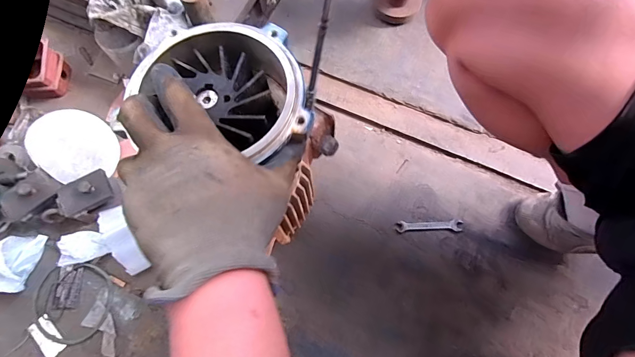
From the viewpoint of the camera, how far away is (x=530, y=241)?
2.268 feet

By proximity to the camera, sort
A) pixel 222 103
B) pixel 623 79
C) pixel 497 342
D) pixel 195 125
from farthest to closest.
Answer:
1. pixel 497 342
2. pixel 623 79
3. pixel 222 103
4. pixel 195 125

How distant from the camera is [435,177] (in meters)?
0.74

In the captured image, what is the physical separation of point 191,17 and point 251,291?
2.264 feet

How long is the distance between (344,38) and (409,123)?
0.27 m

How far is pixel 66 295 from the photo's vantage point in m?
0.68

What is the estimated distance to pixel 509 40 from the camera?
360 mm

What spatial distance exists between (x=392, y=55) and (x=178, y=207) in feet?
2.39

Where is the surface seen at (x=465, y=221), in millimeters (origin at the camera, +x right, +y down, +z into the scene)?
(303, 89, 697)

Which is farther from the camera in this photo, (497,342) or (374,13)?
(374,13)

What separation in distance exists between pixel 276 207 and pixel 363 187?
1.596ft

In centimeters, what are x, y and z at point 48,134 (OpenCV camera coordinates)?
(-55.0, -9.0, 69.7)

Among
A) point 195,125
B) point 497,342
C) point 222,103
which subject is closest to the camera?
point 195,125

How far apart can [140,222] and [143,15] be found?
65.1 centimetres

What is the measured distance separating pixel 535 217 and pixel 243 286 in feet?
2.11

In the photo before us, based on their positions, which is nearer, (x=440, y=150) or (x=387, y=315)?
(x=387, y=315)

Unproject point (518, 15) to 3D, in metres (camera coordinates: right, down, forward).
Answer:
(0.204, -0.165, 0.346)

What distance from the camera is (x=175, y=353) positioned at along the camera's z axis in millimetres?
204

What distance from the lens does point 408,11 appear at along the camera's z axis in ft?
2.75

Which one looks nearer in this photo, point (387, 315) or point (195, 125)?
point (195, 125)

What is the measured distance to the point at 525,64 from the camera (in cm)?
36.4

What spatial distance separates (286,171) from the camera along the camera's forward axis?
28.8cm

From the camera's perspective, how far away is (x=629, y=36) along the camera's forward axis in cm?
31.9
